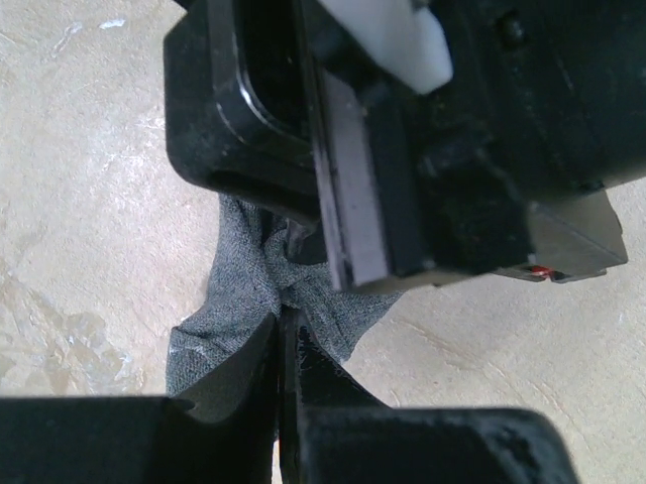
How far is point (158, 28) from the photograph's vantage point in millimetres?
159

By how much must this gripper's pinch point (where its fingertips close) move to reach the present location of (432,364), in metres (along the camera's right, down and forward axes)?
(0.061, 0.029, 0.048)

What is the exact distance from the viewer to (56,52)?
0.529 ft

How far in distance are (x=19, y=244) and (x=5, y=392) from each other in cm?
7.7

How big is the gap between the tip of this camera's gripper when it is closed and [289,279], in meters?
0.01

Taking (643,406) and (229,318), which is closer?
(229,318)

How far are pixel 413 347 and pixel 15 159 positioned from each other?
0.18 metres

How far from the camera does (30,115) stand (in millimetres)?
167

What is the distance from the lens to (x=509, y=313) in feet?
0.62

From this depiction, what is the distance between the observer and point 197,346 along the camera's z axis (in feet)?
0.48

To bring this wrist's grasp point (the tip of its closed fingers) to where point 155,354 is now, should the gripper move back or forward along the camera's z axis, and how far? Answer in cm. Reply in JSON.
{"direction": "forward", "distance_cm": 4.7}

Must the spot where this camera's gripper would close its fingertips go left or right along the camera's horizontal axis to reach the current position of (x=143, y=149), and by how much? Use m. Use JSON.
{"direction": "left", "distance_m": 0.059}

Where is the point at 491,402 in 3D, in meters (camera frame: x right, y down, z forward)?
(0.078, 0.074, 0.201)

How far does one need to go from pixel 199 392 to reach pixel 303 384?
0.02 m

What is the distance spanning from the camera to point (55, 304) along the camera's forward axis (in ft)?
0.62

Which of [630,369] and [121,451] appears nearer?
[121,451]

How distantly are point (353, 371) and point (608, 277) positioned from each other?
0.12m

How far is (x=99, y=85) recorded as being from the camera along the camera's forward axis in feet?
0.54

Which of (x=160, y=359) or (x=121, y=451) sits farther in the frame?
(x=160, y=359)

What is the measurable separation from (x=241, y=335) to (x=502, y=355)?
11.9 cm

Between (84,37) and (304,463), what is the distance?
0.18 metres

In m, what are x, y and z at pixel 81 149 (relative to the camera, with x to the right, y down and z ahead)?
(-0.097, -0.037, 0.171)

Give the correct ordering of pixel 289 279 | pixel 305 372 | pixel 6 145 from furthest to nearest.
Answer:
pixel 6 145 → pixel 289 279 → pixel 305 372

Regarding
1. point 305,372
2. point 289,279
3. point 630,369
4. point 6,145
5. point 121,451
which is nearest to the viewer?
point 121,451

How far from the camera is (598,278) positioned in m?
0.18

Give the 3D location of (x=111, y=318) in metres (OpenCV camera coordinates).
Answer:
(-0.095, 0.034, 0.190)

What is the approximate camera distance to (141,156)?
6.75 inches
